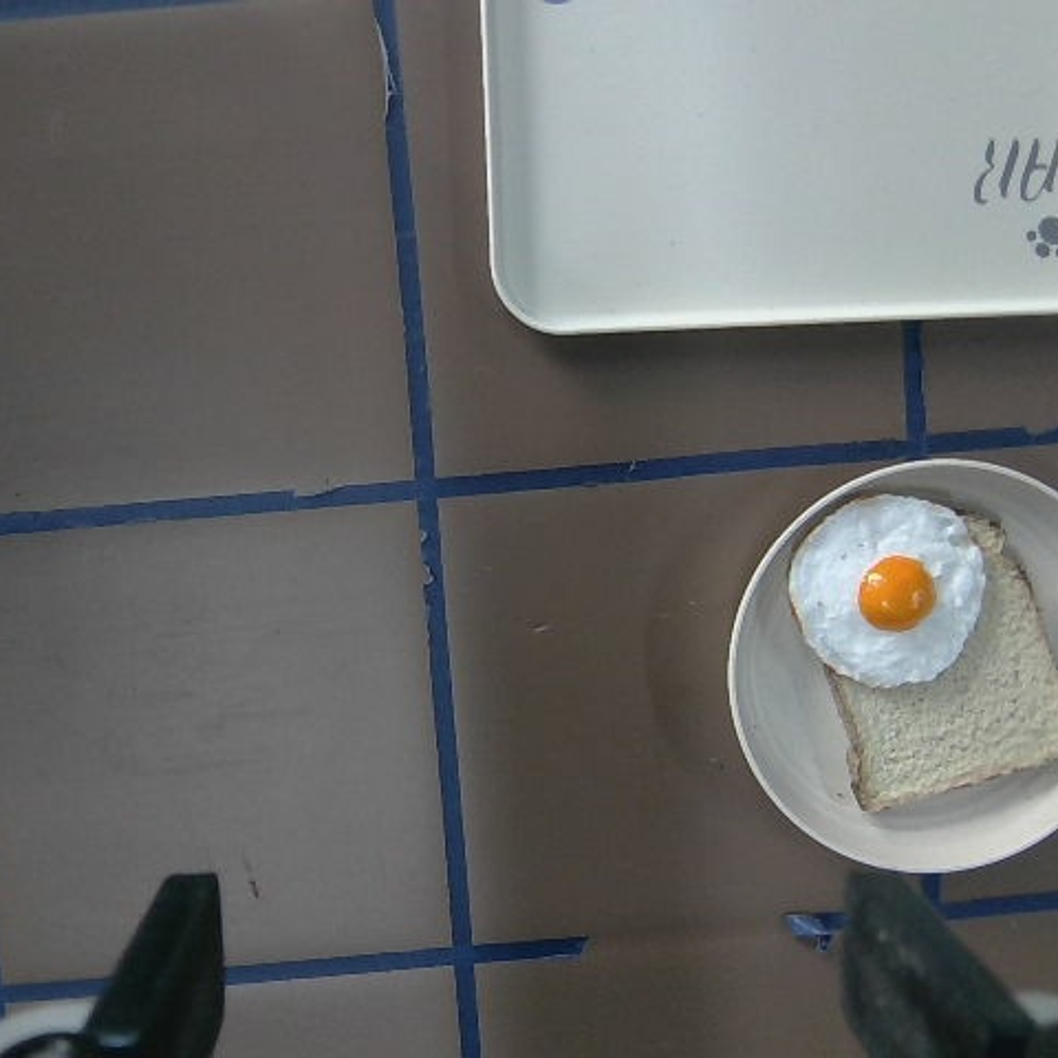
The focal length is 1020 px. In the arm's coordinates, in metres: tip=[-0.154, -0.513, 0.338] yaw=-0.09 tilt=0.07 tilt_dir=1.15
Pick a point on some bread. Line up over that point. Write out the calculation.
Bread: at (995, 717)
Going straight down, the gripper lands at: (461, 615)
Error right in the picture ≈ 0.255 m
Error up in the picture ≈ -0.053 m
Picture right, in the arm's axes = (cos(yaw), sin(yaw)) = (cos(-0.09), sin(-0.09)) = (0.996, -0.090)
Picture up, in the arm's axes = (-sin(yaw), cos(yaw)) = (0.090, 0.996)
Move = error right × picture right + error up × picture up = 0.255 × (0.996, -0.090) + (-0.053) × (0.090, 0.996) = (0.249, -0.076) m
New position = tip + move = (-0.154, -0.513) + (0.249, -0.076) = (0.095, -0.589) m
Distance to move = √(0.249² + (-0.076)²) = 0.260 m
Lined up before moving (within 0.02 m)? 0.260 ≥ 0.02, so no
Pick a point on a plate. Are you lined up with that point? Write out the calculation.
Plate: at (794, 739)
Going straight down, the gripper lands at: (461, 615)
Error right in the picture ≈ 0.161 m
Error up in the picture ≈ -0.064 m
Picture right, in the arm's axes = (cos(yaw), sin(yaw)) = (cos(-0.09), sin(-0.09)) = (0.996, -0.090)
Picture up, in the arm's axes = (-sin(yaw), cos(yaw)) = (0.090, 0.996)
Move = error right × picture right + error up × picture up = 0.161 × (0.996, -0.090) + (-0.064) × (0.090, 0.996) = (0.155, -0.078) m
New position = tip + move = (-0.154, -0.513) + (0.155, -0.078) = (0.001, -0.591) m
Distance to move = √(0.155² + (-0.078)²) = 0.174 m
Lined up (within 0.02 m)? 0.174 ≥ 0.02, so no
